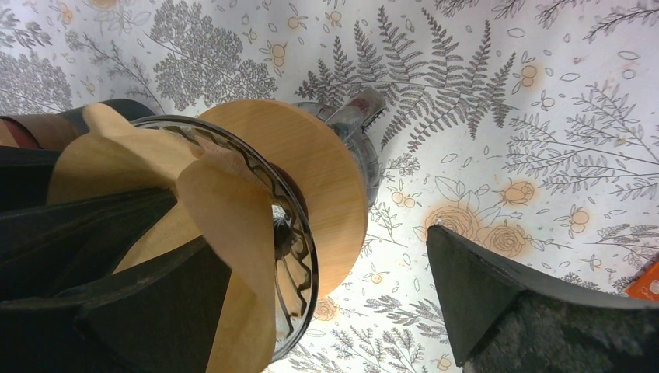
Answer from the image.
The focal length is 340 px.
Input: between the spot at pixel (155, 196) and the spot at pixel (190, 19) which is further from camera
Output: The spot at pixel (190, 19)
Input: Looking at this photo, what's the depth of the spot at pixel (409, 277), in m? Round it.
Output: 0.29 meters
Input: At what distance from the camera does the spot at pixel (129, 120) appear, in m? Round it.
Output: 0.29 meters
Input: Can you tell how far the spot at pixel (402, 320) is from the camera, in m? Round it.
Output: 0.30 meters
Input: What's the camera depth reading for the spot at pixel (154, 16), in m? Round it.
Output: 0.29 meters
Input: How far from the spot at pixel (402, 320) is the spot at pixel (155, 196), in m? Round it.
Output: 0.24 meters
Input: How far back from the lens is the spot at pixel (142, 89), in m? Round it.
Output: 0.31 meters
